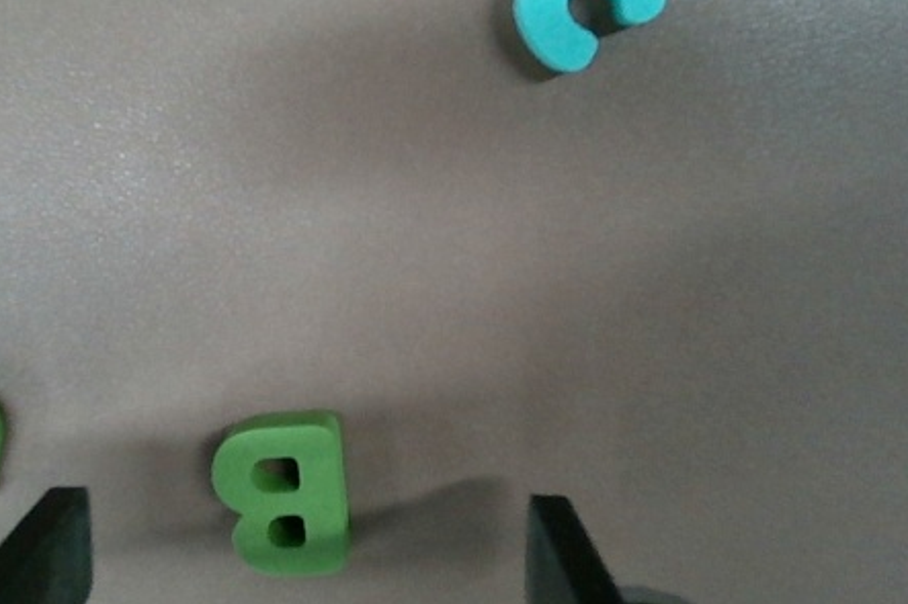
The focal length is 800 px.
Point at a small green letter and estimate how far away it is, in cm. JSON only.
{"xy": [277, 467], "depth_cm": 16.1}
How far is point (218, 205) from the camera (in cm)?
15.5
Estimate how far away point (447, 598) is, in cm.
16.4
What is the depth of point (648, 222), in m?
0.15
